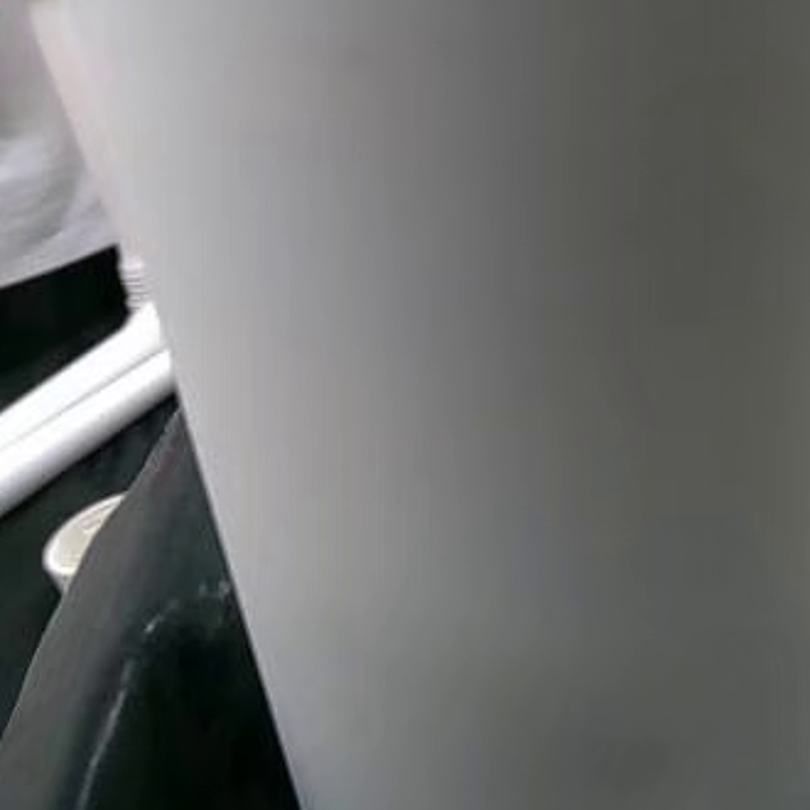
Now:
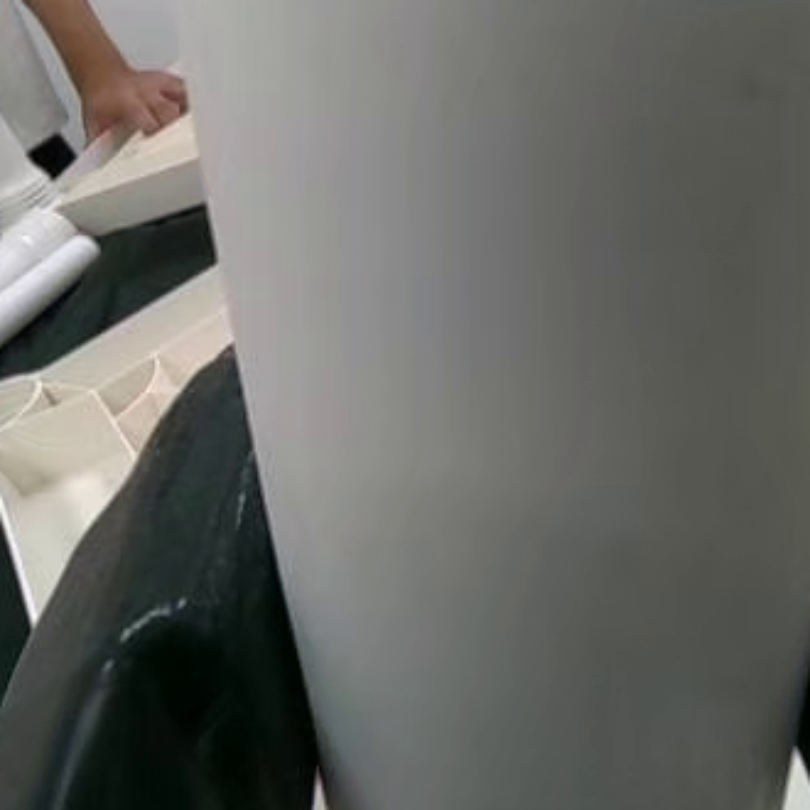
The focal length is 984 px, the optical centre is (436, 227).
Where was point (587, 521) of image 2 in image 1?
out of view
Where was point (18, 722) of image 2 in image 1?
on the gripper
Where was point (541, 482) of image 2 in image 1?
out of view
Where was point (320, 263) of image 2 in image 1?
out of view
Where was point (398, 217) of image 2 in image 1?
out of view
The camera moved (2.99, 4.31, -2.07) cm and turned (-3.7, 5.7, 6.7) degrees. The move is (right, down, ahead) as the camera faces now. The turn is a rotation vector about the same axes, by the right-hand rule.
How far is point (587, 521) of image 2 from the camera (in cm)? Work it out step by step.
In image 1: out of view, so can't triangulate
Depth ≈ 5.5 cm
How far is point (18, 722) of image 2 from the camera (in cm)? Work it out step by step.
In image 1: it moves with the camera, so can't triangulate
Depth ≈ 5.7 cm
